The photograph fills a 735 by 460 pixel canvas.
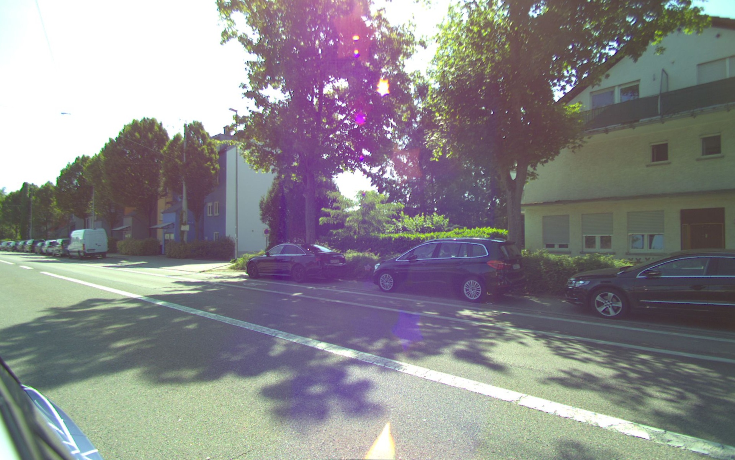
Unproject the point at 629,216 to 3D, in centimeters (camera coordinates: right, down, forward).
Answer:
(1134, -50, 1620)

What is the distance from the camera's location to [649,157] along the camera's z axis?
1569 centimetres

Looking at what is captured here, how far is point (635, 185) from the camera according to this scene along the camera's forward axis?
1601 cm

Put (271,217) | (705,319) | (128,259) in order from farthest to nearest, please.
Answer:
(128,259) > (271,217) > (705,319)

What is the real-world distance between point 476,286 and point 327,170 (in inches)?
493

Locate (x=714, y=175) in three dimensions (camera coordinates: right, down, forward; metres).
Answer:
(13.07, -1.92, 14.14)

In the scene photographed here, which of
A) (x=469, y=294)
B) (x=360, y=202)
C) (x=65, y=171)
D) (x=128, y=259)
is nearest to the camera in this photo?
(x=469, y=294)

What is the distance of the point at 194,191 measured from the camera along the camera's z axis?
31810mm

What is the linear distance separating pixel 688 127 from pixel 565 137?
712 centimetres

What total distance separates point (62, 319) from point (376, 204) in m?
15.0

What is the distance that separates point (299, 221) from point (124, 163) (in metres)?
22.1

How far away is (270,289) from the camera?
484 inches

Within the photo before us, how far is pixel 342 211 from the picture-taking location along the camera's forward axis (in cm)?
2302

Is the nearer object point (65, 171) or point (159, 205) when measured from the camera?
point (159, 205)

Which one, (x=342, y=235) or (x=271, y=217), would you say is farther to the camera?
(x=271, y=217)

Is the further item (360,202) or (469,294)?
(360,202)

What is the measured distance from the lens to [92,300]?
9.28m

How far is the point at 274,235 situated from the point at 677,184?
21238 mm

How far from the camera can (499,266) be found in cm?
940

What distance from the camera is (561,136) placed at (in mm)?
11397

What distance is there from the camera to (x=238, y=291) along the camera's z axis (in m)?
11.6

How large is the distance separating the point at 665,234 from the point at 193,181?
29584mm

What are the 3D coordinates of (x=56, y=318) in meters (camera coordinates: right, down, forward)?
(-5.77, 1.65, 7.21)
